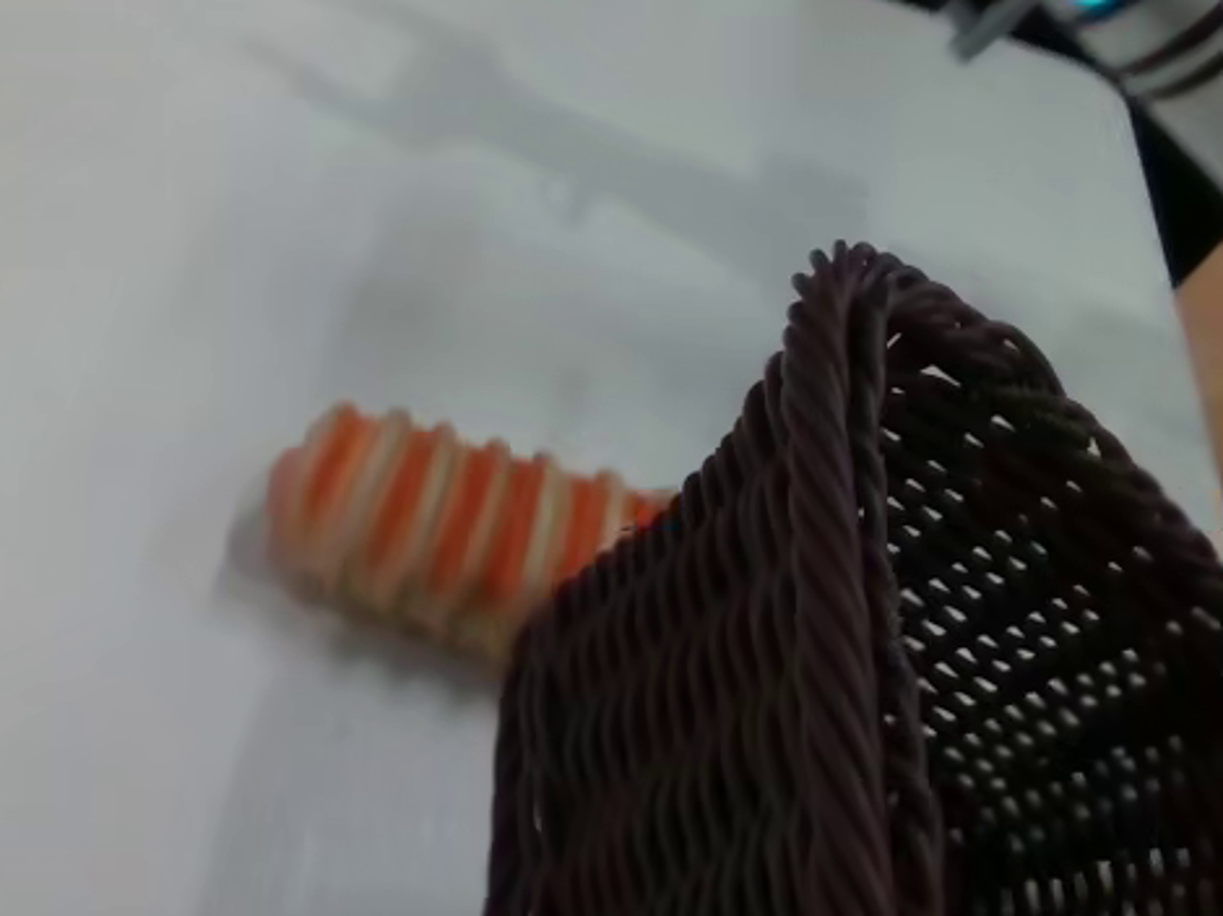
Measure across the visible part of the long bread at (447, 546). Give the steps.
True size ≈ 5.8 cm
Endpoints: (415, 634), (485, 443)
Size in pixels = √((485 - 415)² + (634 - 443)²) = 203 px
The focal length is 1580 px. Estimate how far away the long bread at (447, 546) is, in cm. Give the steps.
Distance from the camera = focal length · true size / size in pixels = 1580 · 5.8 / 203 = 45.1 cm
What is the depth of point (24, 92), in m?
0.571
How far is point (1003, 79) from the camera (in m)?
0.770
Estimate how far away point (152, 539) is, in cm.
45.1
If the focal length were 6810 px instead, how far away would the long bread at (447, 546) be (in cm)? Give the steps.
Distance from the camera = focal length · true size / size in pixels = 6810 · 5.8 / 203 = 194.6 cm
